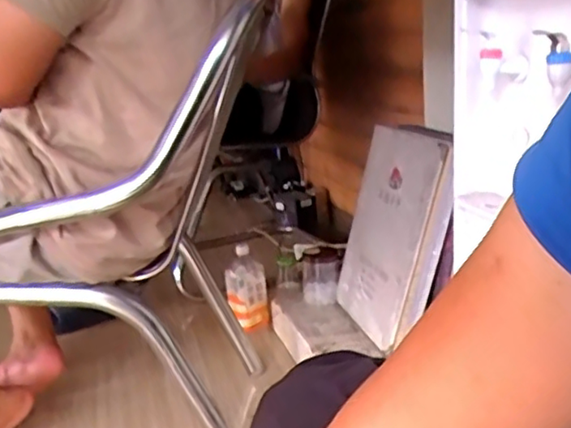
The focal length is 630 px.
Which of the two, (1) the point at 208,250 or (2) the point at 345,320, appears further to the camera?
(1) the point at 208,250

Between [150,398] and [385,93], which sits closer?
[150,398]

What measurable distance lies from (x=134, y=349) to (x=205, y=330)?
32.8 centimetres

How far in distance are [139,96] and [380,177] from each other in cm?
66.3

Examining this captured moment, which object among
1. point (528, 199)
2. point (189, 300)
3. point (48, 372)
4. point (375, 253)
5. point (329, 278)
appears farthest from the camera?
point (189, 300)

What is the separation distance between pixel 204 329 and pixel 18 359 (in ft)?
2.20

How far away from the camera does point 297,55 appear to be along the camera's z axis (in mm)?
2118

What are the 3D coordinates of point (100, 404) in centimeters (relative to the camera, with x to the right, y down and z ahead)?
(-38.5, 39.7, 130.5)

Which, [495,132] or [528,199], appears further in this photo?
[495,132]

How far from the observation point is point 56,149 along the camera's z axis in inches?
33.51

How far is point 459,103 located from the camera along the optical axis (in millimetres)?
846

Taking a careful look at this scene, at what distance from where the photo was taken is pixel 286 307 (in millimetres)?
1530

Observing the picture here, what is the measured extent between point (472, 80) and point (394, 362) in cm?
58.7

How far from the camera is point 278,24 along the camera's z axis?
199.0 centimetres

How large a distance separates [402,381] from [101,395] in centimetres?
117.3

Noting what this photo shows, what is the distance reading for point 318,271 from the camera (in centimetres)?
161.5

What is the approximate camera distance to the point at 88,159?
0.87 metres

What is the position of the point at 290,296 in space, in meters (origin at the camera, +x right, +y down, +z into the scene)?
(0.014, 0.214, 1.635)

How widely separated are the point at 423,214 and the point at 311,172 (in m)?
1.52

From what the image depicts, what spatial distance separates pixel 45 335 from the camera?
1247 millimetres

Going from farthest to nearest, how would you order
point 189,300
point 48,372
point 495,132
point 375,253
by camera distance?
point 189,300, point 375,253, point 48,372, point 495,132

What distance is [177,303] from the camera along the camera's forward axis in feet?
5.87

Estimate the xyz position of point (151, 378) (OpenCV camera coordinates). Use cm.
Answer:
(-29.7, 36.3, 138.8)
